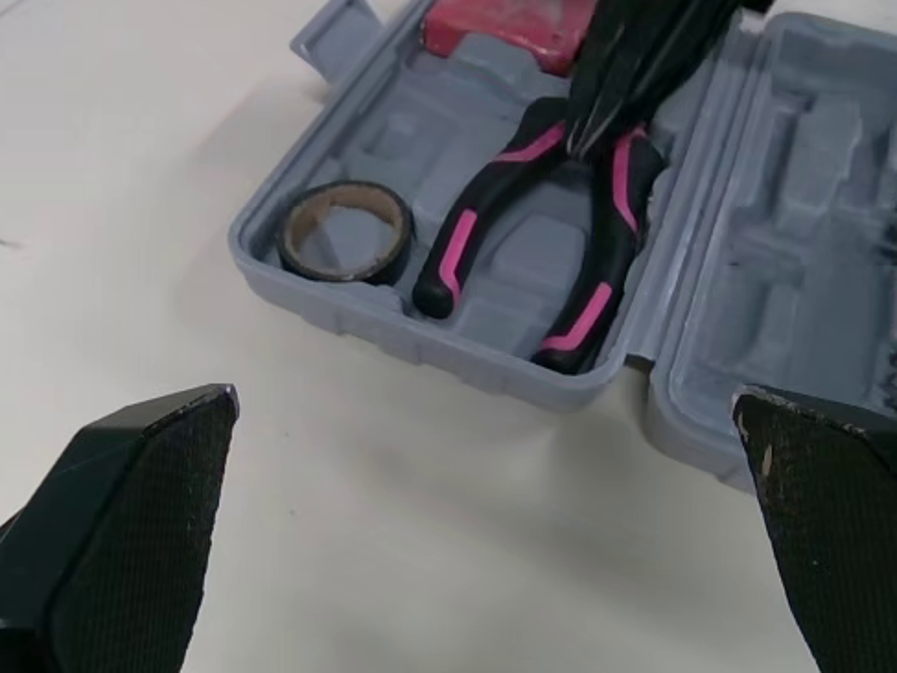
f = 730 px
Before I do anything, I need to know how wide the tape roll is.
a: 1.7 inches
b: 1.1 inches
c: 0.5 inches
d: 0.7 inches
a
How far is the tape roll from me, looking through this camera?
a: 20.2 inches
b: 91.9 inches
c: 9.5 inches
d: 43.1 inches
c
